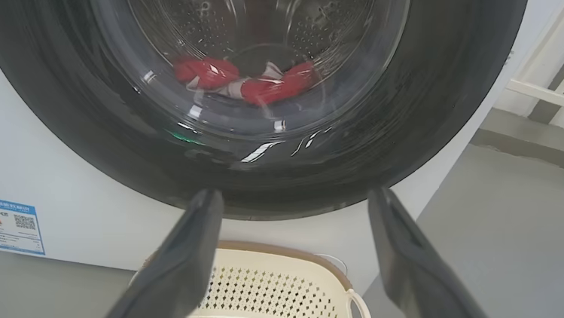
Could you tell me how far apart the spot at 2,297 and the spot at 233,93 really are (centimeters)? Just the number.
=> 45.7
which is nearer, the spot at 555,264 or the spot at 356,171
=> spot at 356,171
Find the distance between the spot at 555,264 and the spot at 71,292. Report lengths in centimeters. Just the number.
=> 112.0
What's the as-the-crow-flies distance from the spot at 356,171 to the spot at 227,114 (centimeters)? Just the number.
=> 17.3
